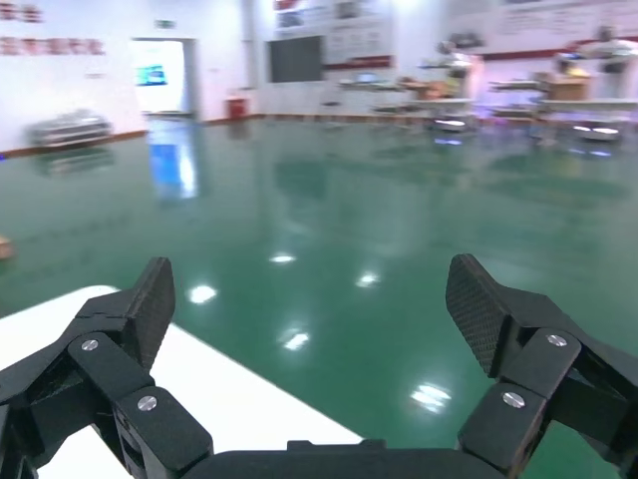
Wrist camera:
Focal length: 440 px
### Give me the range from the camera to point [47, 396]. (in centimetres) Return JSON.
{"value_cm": 8.8}

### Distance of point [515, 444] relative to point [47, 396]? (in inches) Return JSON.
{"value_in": 3.6}

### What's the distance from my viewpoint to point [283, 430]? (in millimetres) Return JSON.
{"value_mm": 570}

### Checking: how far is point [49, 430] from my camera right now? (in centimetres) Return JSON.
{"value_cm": 8.9}

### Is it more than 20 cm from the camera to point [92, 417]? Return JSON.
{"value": false}

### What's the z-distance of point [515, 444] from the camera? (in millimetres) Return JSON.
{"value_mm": 74}

